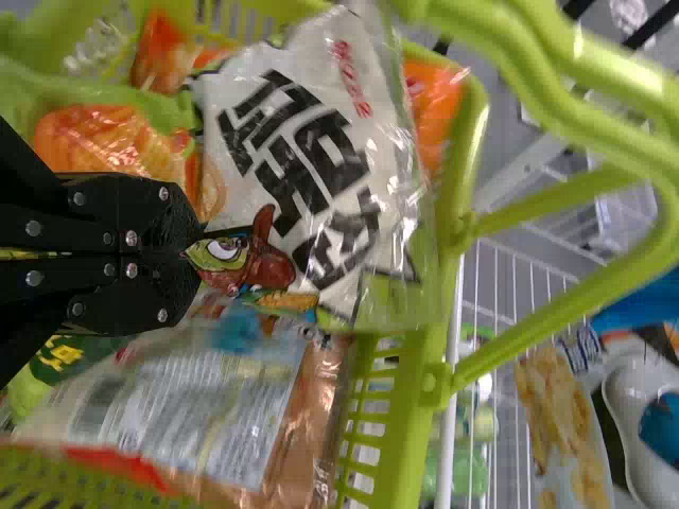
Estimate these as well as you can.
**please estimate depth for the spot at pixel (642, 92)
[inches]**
4.1

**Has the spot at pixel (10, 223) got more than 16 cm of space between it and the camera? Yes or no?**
No

